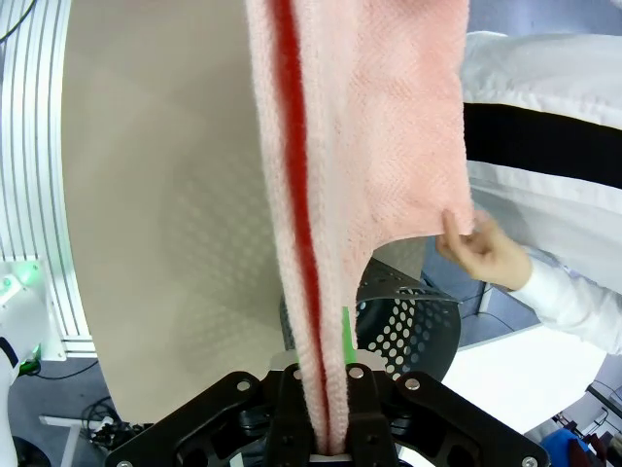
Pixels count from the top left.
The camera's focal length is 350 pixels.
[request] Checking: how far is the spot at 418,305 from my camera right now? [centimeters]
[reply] about 52.8 centimeters
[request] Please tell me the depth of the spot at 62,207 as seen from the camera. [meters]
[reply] about 0.542 meters
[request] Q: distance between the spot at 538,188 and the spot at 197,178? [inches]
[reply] about 18.2 inches
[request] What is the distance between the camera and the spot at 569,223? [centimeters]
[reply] about 36.5 centimeters
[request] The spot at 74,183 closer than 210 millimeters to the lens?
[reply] no
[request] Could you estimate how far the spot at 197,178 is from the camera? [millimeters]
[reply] about 473 millimeters
